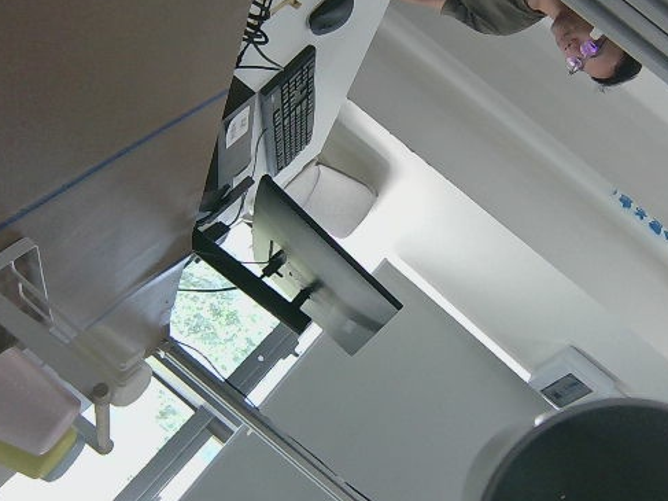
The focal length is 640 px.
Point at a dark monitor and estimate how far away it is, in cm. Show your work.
Pixel: (347, 304)
Edges: (254, 214), (375, 331)
Span in the image = sqrt((375 - 254)**2 + (331 - 214)**2) = 168 px
Actual span ~ 30.8 cm
Distance = focal length * actual span / span in the image = 640 * 30.8 / 168 = 117.3 cm
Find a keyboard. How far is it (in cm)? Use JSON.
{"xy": [290, 94], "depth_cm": 124.5}
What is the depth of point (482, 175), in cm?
248.0
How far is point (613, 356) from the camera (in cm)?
250.5
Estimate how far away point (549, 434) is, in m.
0.190
